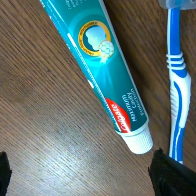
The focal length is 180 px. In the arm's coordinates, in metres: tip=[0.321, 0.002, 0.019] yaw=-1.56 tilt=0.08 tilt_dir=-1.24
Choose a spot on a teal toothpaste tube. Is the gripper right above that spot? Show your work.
Teal toothpaste tube: at (97, 60)
Going straight down, the gripper lands at: (76, 128)
Offset right in the picture ~ 0.009 m
Offset up in the picture ~ 0.052 m
Picture right, in the arm's axes = (cos(yaw), sin(yaw)) = (cos(-1.56), sin(-1.56)) = (0.011, -1.000)
Picture up, in the arm's axes = (-sin(yaw), cos(yaw)) = (1.000, 0.011)
Move = offset right * picture right + offset up * picture up = 0.009 * (0.011, -1.000) + 0.052 * (1.000, 0.011) = (0.052, -0.008) m
Target = tip + move = (0.321, 0.002) + (0.052, -0.008) = (0.373, -0.006) m
Length of the move = sqrt(0.052**2 + (-0.008)**2) = 0.053 m
Lined up (within 0.02 m)? 0.053 >= 0.02, so no
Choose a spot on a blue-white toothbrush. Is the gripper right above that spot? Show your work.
Blue-white toothbrush: at (177, 86)
Going straight down, the gripper lands at: (76, 128)
Offset right in the picture ~ 0.058 m
Offset up in the picture ~ 0.033 m
Picture right, in the arm's axes = (cos(yaw), sin(yaw)) = (cos(-1.56), sin(-1.56)) = (0.011, -1.000)
Picture up, in the arm's axes = (-sin(yaw), cos(yaw)) = (1.000, 0.011)
Move = offset right * picture right + offset up * picture up = 0.058 * (0.011, -1.000) + 0.033 * (1.000, 0.011) = (0.034, -0.058) m
Target = tip + move = (0.321, 0.002) + (0.034, -0.058) = (0.355, -0.056) m
Length of the move = sqrt(0.034**2 + (-0.058)**2) = 0.067 m
Lined up (within 0.02 m)? 0.067 >= 0.02, so no
